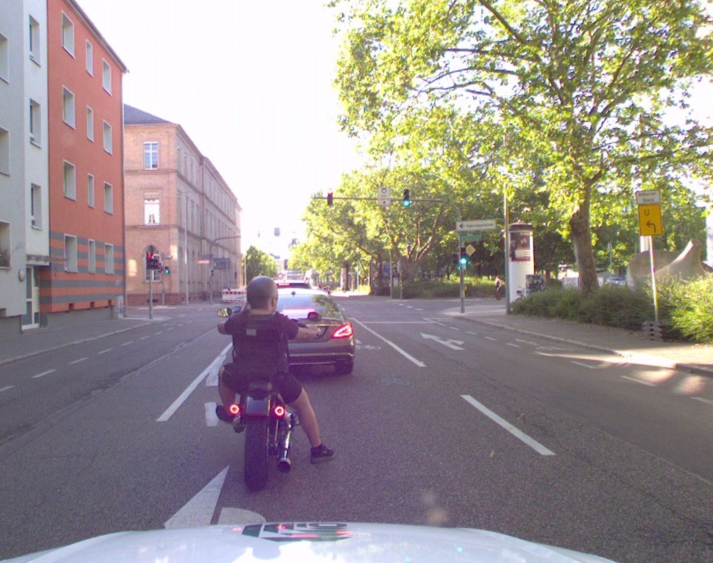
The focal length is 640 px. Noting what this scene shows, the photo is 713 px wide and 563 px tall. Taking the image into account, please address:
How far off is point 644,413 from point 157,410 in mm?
5734

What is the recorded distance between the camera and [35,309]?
68.3 feet

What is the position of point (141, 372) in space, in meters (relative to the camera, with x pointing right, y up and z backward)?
(-4.02, -1.64, -11.40)

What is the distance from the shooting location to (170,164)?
47321 mm

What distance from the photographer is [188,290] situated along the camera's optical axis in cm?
4781

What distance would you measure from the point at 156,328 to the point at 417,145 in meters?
12.0

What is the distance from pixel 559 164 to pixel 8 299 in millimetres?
17441

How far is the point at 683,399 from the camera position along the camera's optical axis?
8.79 meters

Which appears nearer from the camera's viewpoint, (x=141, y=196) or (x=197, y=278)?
(x=141, y=196)

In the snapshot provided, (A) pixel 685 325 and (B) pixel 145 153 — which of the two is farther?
(B) pixel 145 153

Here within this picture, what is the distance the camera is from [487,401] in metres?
8.34

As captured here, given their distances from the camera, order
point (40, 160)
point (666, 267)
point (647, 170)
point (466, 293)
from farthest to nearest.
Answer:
1. point (466, 293)
2. point (647, 170)
3. point (40, 160)
4. point (666, 267)

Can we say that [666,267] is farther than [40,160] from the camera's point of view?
No

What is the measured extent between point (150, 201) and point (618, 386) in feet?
143

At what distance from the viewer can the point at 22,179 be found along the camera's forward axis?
62.3 feet

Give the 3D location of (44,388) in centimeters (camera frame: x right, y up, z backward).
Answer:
(-499, -168, -966)

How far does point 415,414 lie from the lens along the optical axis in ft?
24.4

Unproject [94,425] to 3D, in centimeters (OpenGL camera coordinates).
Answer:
(-299, -160, -694)

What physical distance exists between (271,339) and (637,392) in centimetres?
621

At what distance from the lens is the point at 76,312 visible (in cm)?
2409

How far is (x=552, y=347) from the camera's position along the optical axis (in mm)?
15561

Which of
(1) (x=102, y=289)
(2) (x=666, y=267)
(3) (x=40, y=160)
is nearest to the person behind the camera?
(2) (x=666, y=267)

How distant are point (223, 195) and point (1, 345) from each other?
61289 mm
